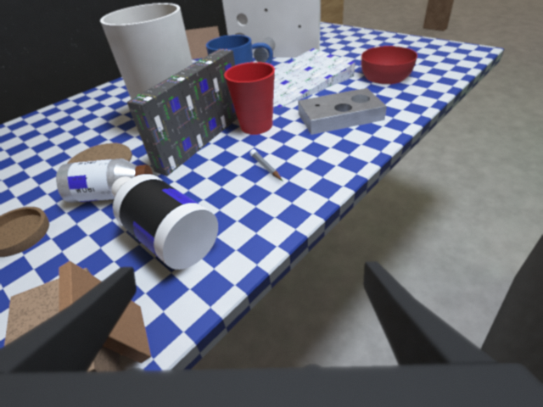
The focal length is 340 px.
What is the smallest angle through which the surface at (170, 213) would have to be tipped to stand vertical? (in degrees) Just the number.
81
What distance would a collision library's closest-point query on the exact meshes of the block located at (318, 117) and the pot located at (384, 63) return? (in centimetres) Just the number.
7
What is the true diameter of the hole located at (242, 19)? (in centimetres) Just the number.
3
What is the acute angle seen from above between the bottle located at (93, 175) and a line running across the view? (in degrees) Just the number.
2
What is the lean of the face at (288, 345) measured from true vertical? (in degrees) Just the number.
90
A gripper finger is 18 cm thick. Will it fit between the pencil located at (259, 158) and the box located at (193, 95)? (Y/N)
N
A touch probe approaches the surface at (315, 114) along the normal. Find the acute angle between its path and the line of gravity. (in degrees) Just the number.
1
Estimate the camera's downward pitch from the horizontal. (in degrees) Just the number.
42
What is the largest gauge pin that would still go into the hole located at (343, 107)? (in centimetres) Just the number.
3
